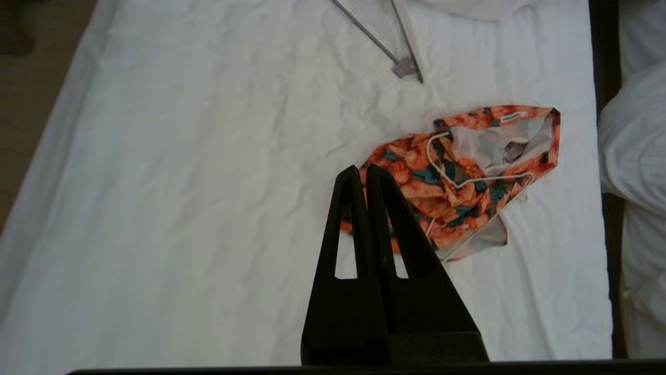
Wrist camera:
[request] In this picture, how far from the camera is pixel (316,198) in centimeters? No need to be exact. Spell it out.
[reply] sixty-three centimetres
[request] Check which of pixel (125,28) and pixel (163,320) is farther from the camera.
[reply] pixel (125,28)
[request] From this vantage point, how far off is pixel (582,37) in centimeters? No need to be exact. Spell it out.
[reply] ninety-five centimetres
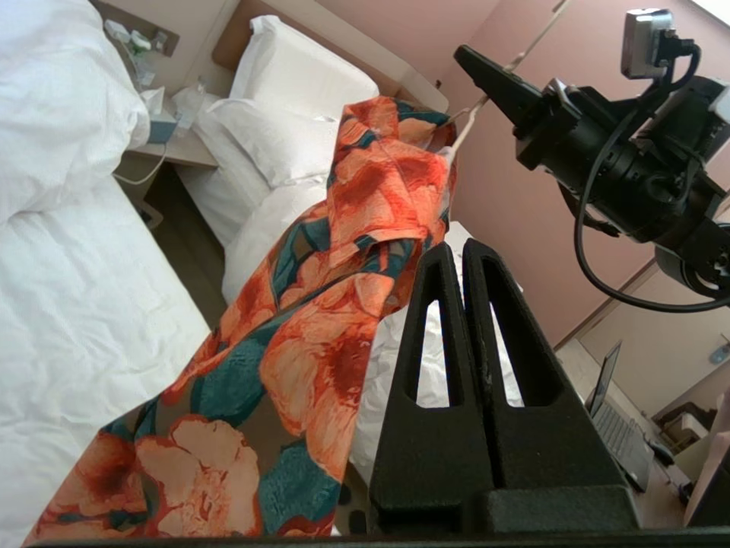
[request] In this picture, how far from the camera is pixel (121,100) in centimeters? No need to be exact. Spell it out.
[reply] one hundred twenty-two centimetres
[request] Check which of pixel (22,55) and pixel (699,348) is farther from the camera.
[reply] pixel (699,348)
[request] From this vantage point, how far off is pixel (51,130) in centimeters? No need to be exact. Spell it out.
[reply] one hundred one centimetres
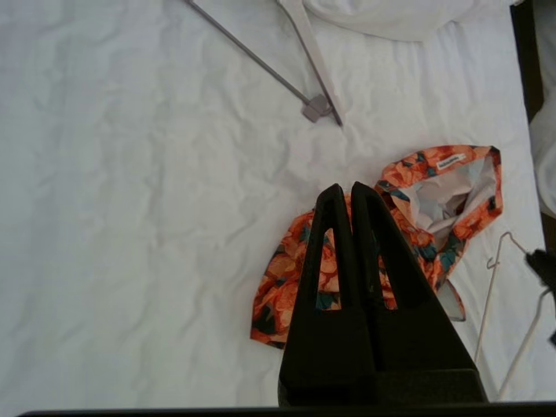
[request] In this picture, how far from the camera is pixel (205,161) in centimeters? No need to be exact. Spell it out.
[reply] fifty-nine centimetres
[request] Check which of pixel (208,315) and pixel (413,43) is farther from the camera.
[reply] pixel (413,43)
[request] From this vantage point, how far off is pixel (255,83) in centimeters? No need to be exact. Spell it out.
[reply] sixty-five centimetres
